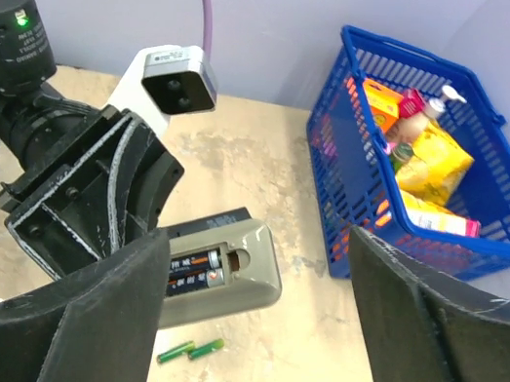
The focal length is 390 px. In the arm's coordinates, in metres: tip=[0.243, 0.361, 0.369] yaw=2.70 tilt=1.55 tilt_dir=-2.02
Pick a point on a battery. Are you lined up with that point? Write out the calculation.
Battery: pixel (212, 278)
Going straight down, the gripper lands at: (211, 300)
Gap right in the picture ≈ -0.002 m
Gap up in the picture ≈ 0.010 m
Picture right, in the arm's axes = (cos(yaw), sin(yaw)) = (cos(2.70), sin(2.70)) = (-0.904, 0.427)
Picture up, in the arm's axes = (-sin(yaw), cos(yaw)) = (-0.427, -0.904)
Move = gap right × picture right + gap up × picture up = -0.002 × (-0.904, 0.427) + 0.010 × (-0.427, -0.904) = (-0.002, -0.010) m
Target = tip + move = (0.243, 0.361) + (-0.002, -0.010) = (0.241, 0.351) m
Length of the move = √((-0.002)² + (-0.010)²) = 0.010 m
Lined up (within 0.02 m)? 0.010 < 0.02, so yes
